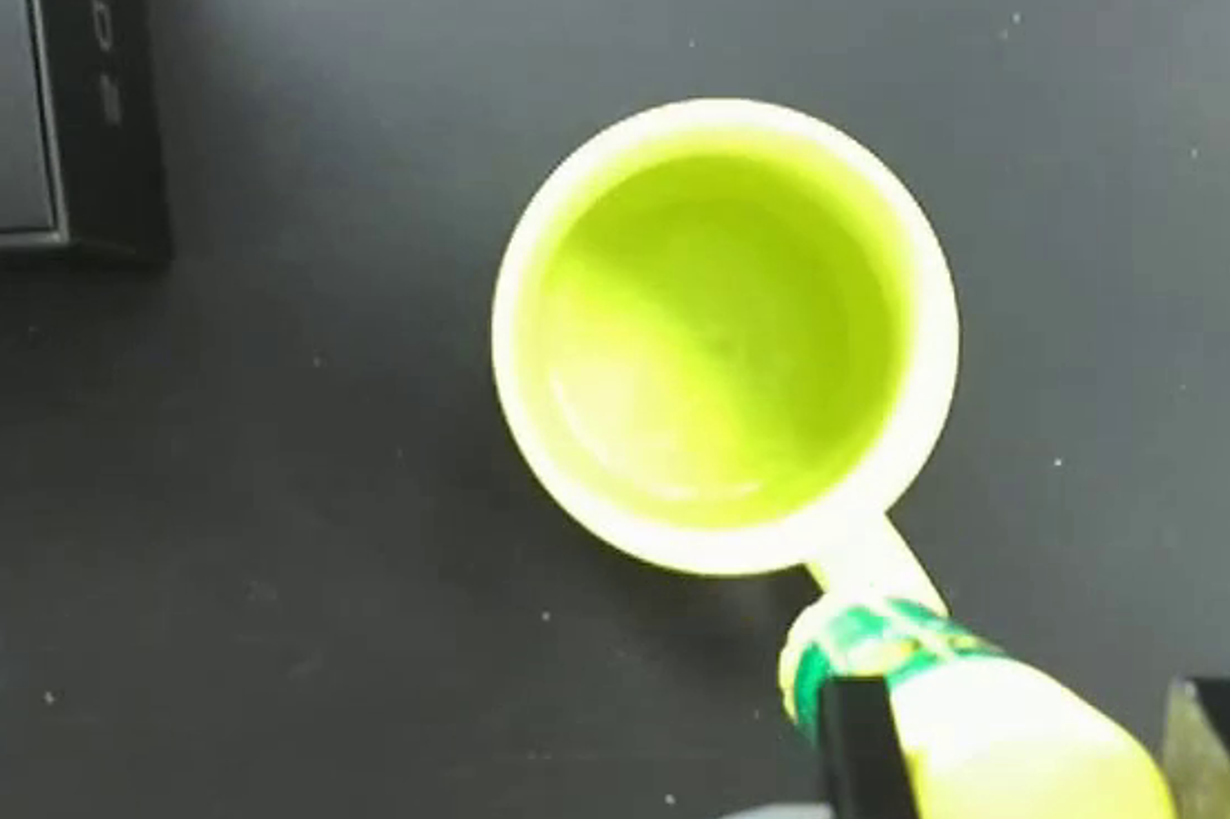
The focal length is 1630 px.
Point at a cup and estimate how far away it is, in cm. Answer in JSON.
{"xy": [726, 301], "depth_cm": 37.9}
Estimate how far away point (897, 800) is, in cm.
13.9
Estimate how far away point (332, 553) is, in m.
0.395
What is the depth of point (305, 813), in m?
0.405
